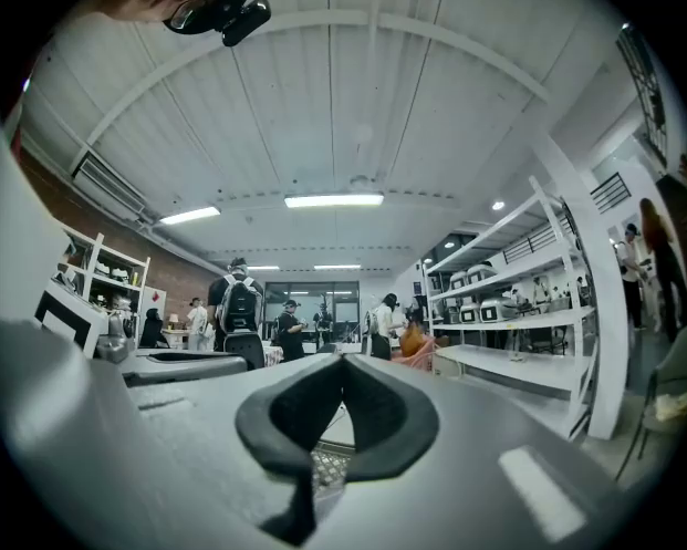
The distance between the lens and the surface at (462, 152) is 53.4 inches.
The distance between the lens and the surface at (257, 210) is 91.9 inches.
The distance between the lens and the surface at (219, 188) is 72.0 inches.
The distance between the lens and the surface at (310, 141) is 54.4 inches.
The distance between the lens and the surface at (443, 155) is 57.1 inches.
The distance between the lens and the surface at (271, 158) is 60.7 inches.
